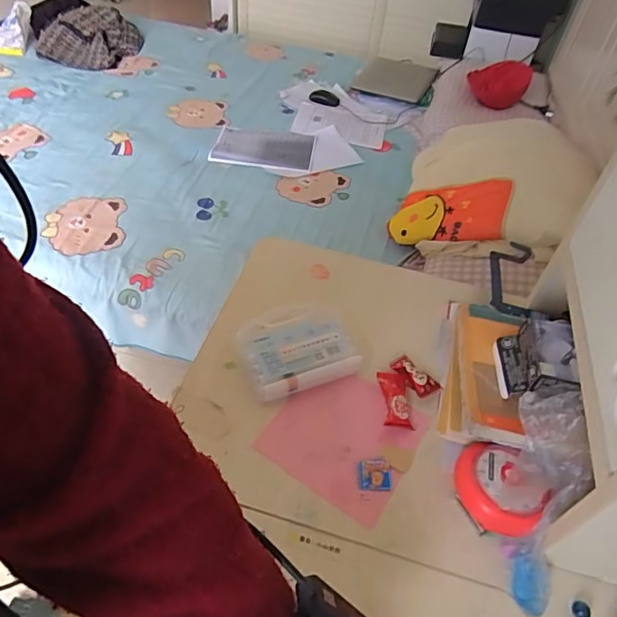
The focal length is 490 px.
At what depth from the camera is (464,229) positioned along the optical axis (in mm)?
1071

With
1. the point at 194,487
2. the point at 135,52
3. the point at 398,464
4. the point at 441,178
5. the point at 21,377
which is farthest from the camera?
the point at 135,52

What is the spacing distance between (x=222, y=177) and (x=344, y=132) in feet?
1.49

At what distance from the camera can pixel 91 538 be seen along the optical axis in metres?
0.24

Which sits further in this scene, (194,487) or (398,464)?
(398,464)

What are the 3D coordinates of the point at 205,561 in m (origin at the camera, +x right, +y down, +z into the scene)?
(-0.055, 0.136, 0.275)

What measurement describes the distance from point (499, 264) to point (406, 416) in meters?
0.33

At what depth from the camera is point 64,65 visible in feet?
5.27

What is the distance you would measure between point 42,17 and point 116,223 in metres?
1.09

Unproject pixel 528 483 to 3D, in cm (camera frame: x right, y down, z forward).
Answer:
(22.0, 17.4, 50.2)

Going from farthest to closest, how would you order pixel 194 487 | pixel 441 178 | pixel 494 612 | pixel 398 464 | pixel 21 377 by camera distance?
pixel 441 178
pixel 398 464
pixel 494 612
pixel 194 487
pixel 21 377

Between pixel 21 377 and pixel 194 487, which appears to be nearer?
pixel 21 377

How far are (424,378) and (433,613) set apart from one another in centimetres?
23.9

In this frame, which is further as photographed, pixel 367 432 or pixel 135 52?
pixel 135 52

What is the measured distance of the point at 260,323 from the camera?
61.9cm

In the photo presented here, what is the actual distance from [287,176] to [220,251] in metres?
0.34

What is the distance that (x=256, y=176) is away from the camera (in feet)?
4.37

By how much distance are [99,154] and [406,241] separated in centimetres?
86.8

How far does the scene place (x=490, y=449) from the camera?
1.734 feet

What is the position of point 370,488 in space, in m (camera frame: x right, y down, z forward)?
(0.065, 0.187, 0.525)

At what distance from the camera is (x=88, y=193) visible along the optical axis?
4.173ft

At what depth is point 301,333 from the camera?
2.031 ft

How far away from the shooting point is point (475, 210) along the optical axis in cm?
106.0
